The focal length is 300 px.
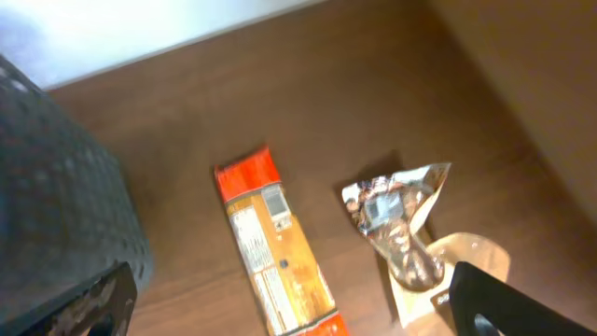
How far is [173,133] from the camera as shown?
0.483m

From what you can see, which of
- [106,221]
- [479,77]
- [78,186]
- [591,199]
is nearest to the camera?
[78,186]

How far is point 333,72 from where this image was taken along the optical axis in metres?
0.514

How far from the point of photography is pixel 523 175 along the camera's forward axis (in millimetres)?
437

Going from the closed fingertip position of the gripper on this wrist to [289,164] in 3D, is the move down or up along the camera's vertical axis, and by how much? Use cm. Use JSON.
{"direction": "up", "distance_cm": 3.8}

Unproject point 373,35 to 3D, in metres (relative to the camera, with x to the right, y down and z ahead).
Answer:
(0.139, -0.236, 0.539)

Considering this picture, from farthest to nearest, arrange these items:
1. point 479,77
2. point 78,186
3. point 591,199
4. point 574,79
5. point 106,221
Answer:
point 479,77, point 591,199, point 574,79, point 106,221, point 78,186

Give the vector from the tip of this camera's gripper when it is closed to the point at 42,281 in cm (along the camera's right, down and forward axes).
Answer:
(-16.7, 4.1, 10.3)

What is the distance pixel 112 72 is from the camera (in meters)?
0.531

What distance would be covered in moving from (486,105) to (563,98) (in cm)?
10.1

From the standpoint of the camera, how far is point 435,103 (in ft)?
1.592

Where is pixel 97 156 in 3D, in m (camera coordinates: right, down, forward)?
(-0.227, -0.012, 0.344)

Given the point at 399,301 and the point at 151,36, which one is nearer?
the point at 399,301

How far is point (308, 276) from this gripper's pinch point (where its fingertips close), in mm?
301

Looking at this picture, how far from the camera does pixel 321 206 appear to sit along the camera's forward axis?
17.02 inches

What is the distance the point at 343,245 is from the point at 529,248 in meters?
0.248

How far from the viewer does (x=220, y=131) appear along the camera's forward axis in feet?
1.578

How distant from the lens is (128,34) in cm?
49.3

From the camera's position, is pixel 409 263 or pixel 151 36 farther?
pixel 151 36

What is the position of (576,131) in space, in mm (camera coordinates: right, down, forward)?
(363, -46, 389)

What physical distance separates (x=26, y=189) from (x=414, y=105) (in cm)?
48.2

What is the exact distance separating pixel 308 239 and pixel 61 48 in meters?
0.485

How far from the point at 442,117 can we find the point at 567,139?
0.519ft

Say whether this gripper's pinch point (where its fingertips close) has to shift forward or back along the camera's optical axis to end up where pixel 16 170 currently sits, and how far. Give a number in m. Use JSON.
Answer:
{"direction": "forward", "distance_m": 0.102}

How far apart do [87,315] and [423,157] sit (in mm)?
453

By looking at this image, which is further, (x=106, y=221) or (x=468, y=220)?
(x=468, y=220)

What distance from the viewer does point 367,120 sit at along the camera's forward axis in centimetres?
47.8
